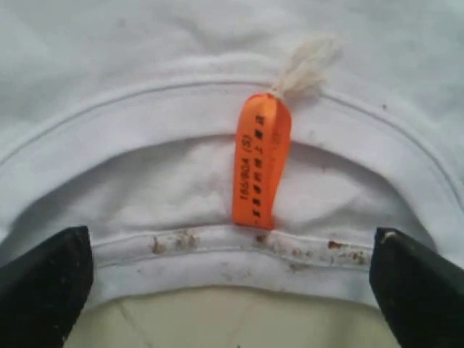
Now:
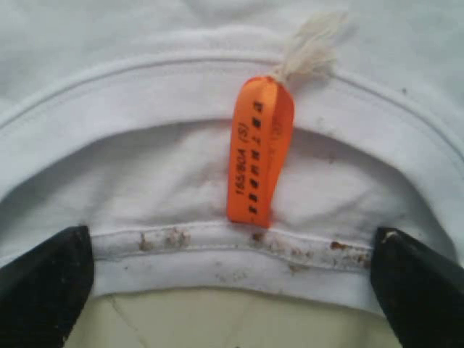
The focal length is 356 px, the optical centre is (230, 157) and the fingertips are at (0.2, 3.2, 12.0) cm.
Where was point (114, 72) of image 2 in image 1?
[128, 95]
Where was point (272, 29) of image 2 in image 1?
[269, 55]
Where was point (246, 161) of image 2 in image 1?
[249, 169]
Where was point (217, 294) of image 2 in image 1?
[221, 294]
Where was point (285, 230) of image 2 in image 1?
[286, 232]
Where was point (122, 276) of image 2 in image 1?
[135, 279]
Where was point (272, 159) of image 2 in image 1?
[273, 166]
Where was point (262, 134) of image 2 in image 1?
[263, 144]
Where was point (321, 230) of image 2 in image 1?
[319, 231]
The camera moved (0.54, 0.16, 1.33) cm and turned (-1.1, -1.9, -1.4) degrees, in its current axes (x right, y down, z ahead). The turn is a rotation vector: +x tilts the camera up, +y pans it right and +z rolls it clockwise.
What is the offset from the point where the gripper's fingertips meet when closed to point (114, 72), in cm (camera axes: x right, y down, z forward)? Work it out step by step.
Match in image 1: (128, 95)
Lens distortion: small
Corrected for the turn = (128, 95) rotated by (1.1, 1.9, 1.4) degrees = (142, 86)
Disparity in x = 142 - 114 = 28 px
Pixels from centre = 142 - 230 = -88 px
Depth = (focal length * move right - pixels from centre * move ahead) / disparity = (356 * 0.54 - (-88) * 1.33) / 28 = (192.24 - (-117.04)) / 28 = 309.28 / 28 = 11.0 cm
Right of the camera = (x - centre x) * depth / focal length = (114 - 230) * 11.0 / 356 = -3.6 cm
Down from the camera = (y - centre y) * depth / focal length = (72 - 157) * 11.0 / 356 = -2.6 cm
Offset = (right, down, depth) - fingertips = (-3.6, -2.6, 11.0) - (0.2, 3.2, 12.0) = (-3.8, -5.8, -1.0) cm
Would the fingertips close on that exact spot? no
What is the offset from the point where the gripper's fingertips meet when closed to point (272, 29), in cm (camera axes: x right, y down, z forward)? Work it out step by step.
Match in image 1: (269, 55)
Lens distortion: small
Corrected for the turn = (269, 55) rotated by (1.1, 1.9, 1.4) degrees = (284, 48)
Disparity in y = 48 - 29 = 19 px
Pixels from centre = 48 - 157 = -109 px
Depth = (focal length * move down - pixels from centre * move ahead) / disparity = (356 * 0.16 - (-109) * 1.33) / 19 = (56.96 - (-144.97)) / 19 = 201.93 / 19 = 10.6 cm
Right of the camera = (x - centre x) * depth / focal length = (272 - 230) * 10.6 / 356 = 1.3 cm
Down from the camera = (y - centre y) * depth / focal length = (29 - 157) * 10.6 / 356 = -3.8 cm
Offset = (right, down, depth) - fingertips = (1.3, -3.8, 10.6) - (0.2, 3.2, 12.0) = (1.1, -7.0, -1.4) cm
Would the fingertips close on that exact spot? no
